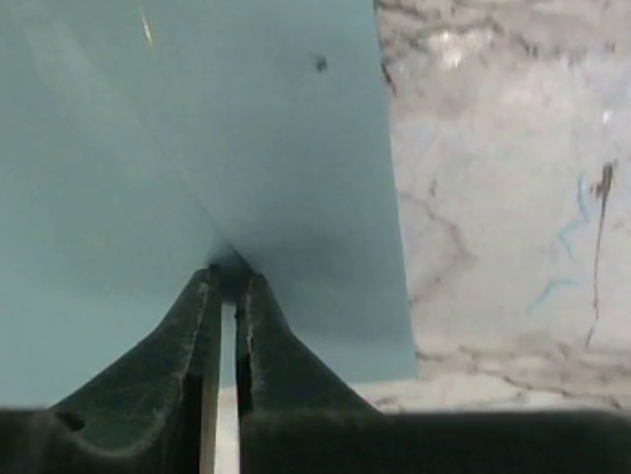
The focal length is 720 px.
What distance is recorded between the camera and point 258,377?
0.091 m

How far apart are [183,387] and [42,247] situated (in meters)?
0.068

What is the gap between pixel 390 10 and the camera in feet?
0.390

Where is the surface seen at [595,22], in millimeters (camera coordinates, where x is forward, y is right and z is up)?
(119, 46, 35)

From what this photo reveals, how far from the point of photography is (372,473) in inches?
1.29

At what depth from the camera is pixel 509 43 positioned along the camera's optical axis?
0.399ft

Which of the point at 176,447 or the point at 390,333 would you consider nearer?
the point at 176,447

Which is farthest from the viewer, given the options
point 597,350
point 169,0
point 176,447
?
point 597,350

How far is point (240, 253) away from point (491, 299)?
5.3cm

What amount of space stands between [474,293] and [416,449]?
122 mm

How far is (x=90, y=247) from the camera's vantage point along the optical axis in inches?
5.76

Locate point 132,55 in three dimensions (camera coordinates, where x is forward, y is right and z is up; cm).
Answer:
(12.3, -3.2, 3.2)

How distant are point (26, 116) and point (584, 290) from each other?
0.116 meters

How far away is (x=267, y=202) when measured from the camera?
139 mm

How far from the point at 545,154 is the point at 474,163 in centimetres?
1.3

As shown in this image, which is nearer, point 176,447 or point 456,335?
point 176,447

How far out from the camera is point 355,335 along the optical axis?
15.8cm

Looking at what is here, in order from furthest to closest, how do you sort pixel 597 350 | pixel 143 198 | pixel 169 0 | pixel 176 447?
pixel 597 350, pixel 143 198, pixel 169 0, pixel 176 447

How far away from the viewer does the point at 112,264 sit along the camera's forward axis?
14.9cm

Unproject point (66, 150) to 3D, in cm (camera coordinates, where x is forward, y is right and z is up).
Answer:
(13.4, -4.8, 1.6)

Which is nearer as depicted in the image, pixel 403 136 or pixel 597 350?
pixel 403 136

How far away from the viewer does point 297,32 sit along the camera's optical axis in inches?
4.71

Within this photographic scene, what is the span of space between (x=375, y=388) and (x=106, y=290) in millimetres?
65
